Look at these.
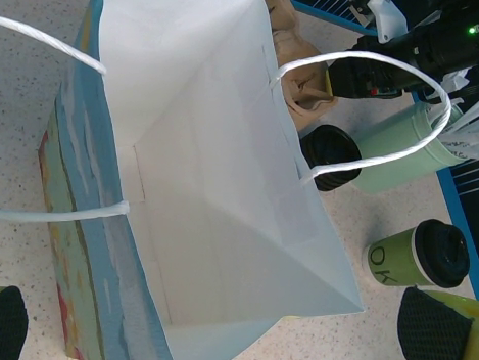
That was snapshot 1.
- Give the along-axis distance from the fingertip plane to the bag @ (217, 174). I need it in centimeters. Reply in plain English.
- In the gripper's forward direction, the gap from the tips to the bag @ (217, 174) measures 20.8 cm.
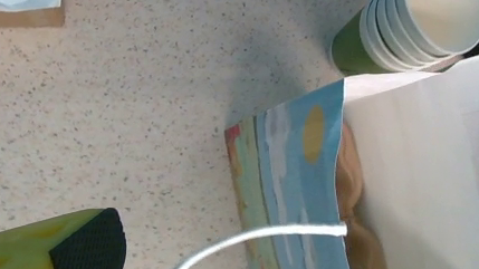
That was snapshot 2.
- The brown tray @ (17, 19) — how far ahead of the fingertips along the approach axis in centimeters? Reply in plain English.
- For the fingertips to be even with the brown tray @ (17, 19), the arm must advance 28.4 cm.
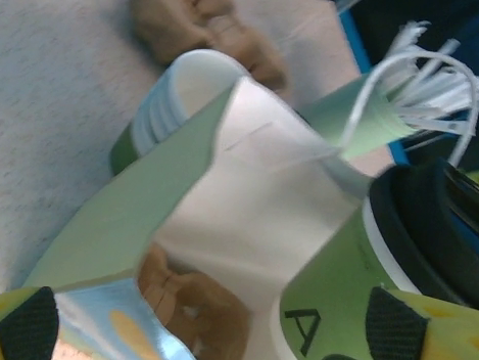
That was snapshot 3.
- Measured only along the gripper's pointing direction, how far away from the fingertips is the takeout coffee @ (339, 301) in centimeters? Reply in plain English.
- Depth-wise, along the approach, the takeout coffee @ (339, 301) lies in front of the fingers by 6.7 cm.
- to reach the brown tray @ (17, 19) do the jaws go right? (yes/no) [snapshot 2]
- No.
